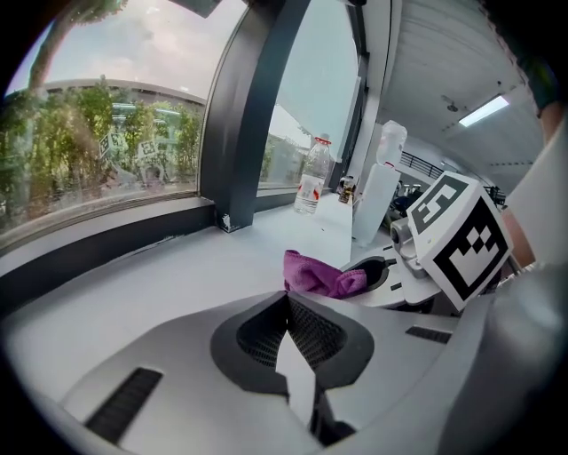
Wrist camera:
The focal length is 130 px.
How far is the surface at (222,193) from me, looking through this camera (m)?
0.241 meters
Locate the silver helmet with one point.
no silver helmet in view
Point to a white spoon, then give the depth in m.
can't see any white spoon
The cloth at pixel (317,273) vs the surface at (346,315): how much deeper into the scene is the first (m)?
0.070 meters
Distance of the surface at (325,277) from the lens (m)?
0.134 meters
